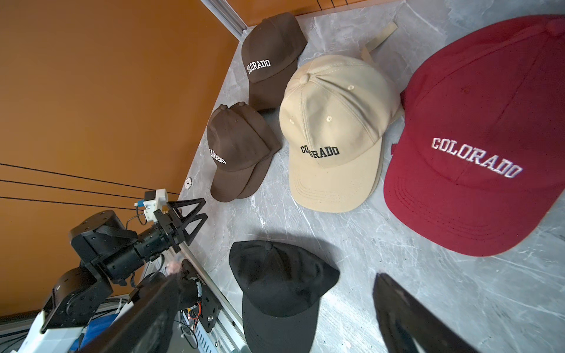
> Would the lens need a shorter focus distance for the plain black fabric baseball cap at (283, 277) than for the brown cap at (273, 46)?
yes
> Which direction, right or left in the image, do you nudge the plain black fabric baseball cap at (283, 277) to move it nearer the red cap at (475, 179)?
right
> Would choosing the plain black fabric baseball cap at (283, 277) be an error if the request was for whichever of the plain black fabric baseball cap at (283, 277) and the red cap at (475, 179) is further left in the image?
no
> If the beige cap at (340, 107) were put where the brown cap at (273, 46) is and the brown cap at (273, 46) where the beige cap at (340, 107) is, would the brown cap at (273, 46) be moving toward the camera?
yes
